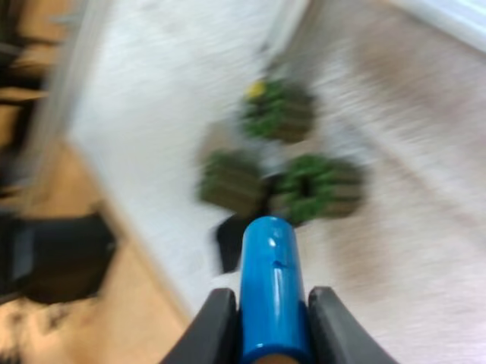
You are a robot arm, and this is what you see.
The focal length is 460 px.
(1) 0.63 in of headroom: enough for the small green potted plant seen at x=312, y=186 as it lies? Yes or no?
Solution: No.
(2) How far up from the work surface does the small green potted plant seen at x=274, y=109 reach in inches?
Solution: 1.5
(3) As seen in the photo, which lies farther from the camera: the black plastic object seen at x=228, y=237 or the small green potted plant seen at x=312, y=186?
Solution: black plastic object
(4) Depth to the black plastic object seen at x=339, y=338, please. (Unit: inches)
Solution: 3.0
